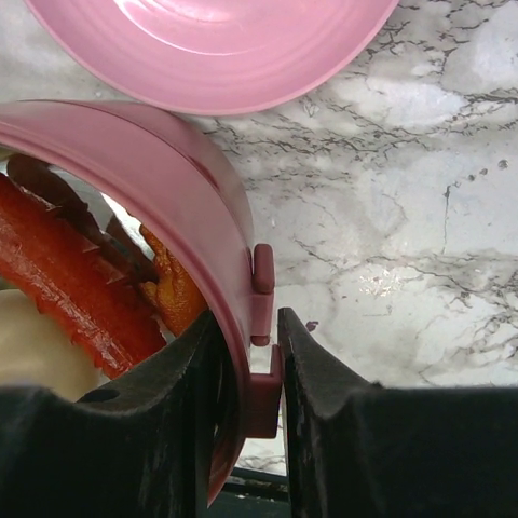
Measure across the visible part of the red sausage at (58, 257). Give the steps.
Actual size: about 2.5 cm
Edge pixels: (26, 294), (79, 234)
Size in pixels = sqrt((79 - 26)^2 + (294 - 234)^2) = 80 px
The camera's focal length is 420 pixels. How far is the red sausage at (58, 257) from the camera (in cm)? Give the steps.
Distance from the camera = focal length * actual size / size in pixels = 420 * 2.5 / 80 = 13.1 cm
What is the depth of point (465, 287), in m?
0.28
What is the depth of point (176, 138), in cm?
16.9
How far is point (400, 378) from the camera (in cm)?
30.8
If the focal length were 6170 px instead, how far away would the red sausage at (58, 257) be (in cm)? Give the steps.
Distance from the camera = focal length * actual size / size in pixels = 6170 * 2.5 / 80 = 192.8 cm
